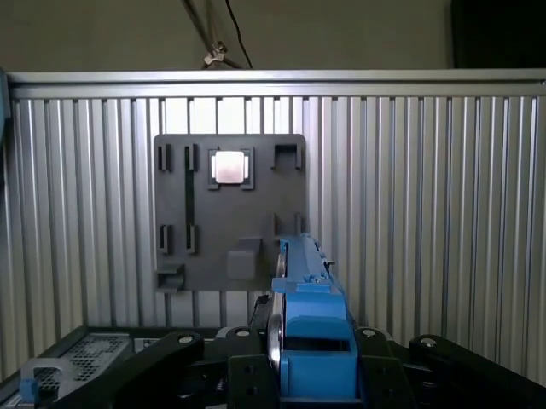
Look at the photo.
Question: Of pixel x=392, y=45 and pixel x=491, y=312, which has the smaller depth?
1. pixel x=491, y=312
2. pixel x=392, y=45
Answer: 1

Question: Straight-line distance, pixel x=82, y=201 to pixel x=493, y=337?
1. 19cm
2. 62cm
3. 35cm
4. 11cm
Answer: 2

Question: How much is the distance from pixel x=392, y=45 to pixel x=71, y=190?
1. 120cm
2. 176cm
Answer: 1

Question: depth from camera for pixel x=71, y=190
1. 146cm
2. 46cm
3. 82cm
4. 258cm
Answer: 2

Question: Can you tell how far pixel x=82, y=201 is from the camera?
1. 214cm
2. 22cm
3. 100cm
4. 47cm
Answer: 4

Question: Distance of pixel x=234, y=168 from the lens?
1. 44cm
2. 21cm
Answer: 1

Question: How far does pixel x=484, y=111 sit from pixel x=491, y=312?
1. 8cm
2. 12cm
3. 19cm
4. 29cm
Answer: 4

